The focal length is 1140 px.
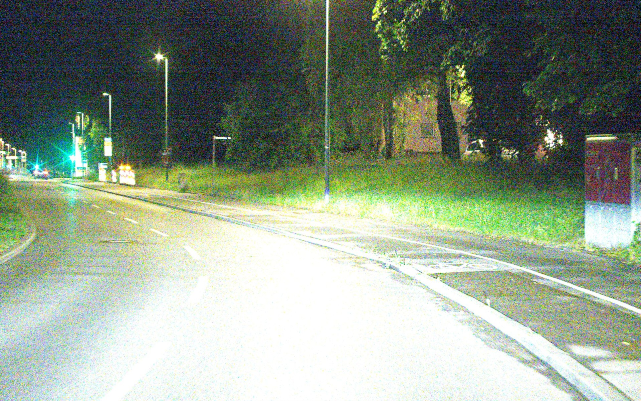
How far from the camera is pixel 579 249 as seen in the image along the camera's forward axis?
62.3 feet

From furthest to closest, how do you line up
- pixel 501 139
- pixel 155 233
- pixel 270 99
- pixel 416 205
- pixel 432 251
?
pixel 270 99 → pixel 501 139 → pixel 416 205 → pixel 155 233 → pixel 432 251

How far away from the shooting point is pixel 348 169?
44.7 m

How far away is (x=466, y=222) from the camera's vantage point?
2537 cm

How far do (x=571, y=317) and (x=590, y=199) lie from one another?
11.5m

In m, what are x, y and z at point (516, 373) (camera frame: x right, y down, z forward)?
(1.48, 1.31, 8.56)

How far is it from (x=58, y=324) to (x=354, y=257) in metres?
8.89

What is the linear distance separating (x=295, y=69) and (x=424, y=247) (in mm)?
48156

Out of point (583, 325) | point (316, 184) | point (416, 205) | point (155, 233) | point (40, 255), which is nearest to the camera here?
point (583, 325)

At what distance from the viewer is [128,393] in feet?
24.1

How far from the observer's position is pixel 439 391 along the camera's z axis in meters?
7.80

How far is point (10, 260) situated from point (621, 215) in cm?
998

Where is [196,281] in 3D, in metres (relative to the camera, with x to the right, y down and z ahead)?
(-1.52, 1.05, 14.25)

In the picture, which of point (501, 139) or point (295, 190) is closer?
point (501, 139)

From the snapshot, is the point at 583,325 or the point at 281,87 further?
the point at 281,87

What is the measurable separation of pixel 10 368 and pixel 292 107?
58.4m

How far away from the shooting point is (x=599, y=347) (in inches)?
361

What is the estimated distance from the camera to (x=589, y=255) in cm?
1781

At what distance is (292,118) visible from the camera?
6879 cm

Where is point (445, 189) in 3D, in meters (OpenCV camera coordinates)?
(3.36, -0.17, 30.12)

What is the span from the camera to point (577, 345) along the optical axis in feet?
30.8

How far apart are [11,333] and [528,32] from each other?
22368mm

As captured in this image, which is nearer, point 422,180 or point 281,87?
point 422,180
